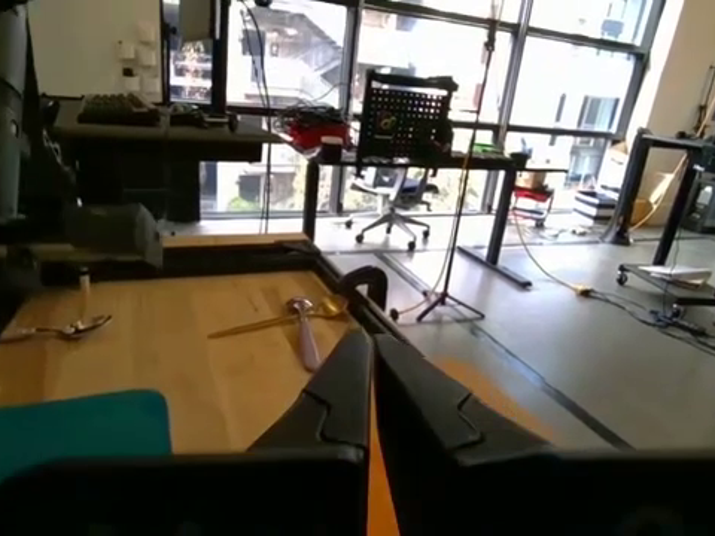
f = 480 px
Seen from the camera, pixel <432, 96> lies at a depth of 236.3 cm.
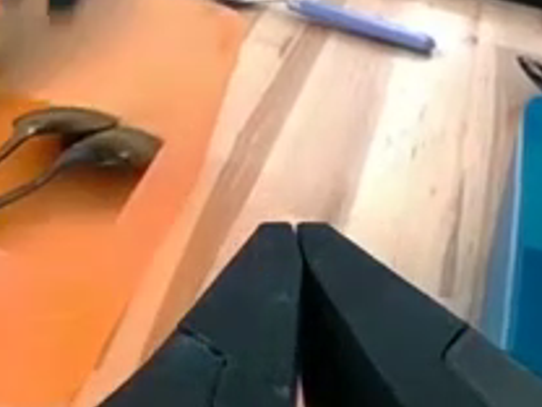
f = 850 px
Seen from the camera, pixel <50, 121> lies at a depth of 35.9 cm.
